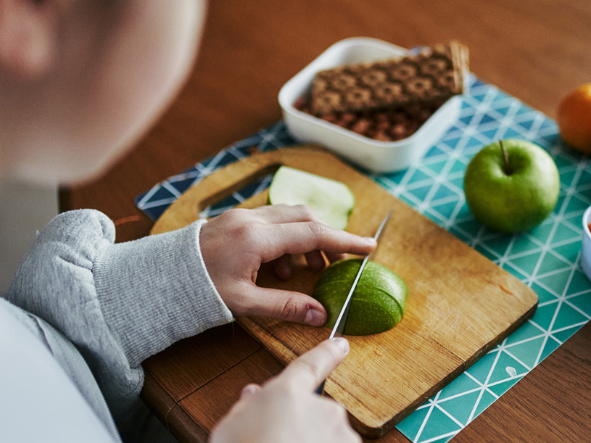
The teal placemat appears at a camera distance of 24.0 inches.
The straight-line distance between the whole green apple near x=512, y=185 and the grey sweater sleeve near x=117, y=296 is 11.5 inches.
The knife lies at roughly 19.0 inches from the camera.
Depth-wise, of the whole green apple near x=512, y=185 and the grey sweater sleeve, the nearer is the grey sweater sleeve.
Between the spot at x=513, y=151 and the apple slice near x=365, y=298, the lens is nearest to the apple slice near x=365, y=298.
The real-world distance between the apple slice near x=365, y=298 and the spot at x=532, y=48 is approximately 16.4 inches.
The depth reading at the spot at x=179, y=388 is 18.4 inches.
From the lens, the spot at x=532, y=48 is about 30.7 inches away.
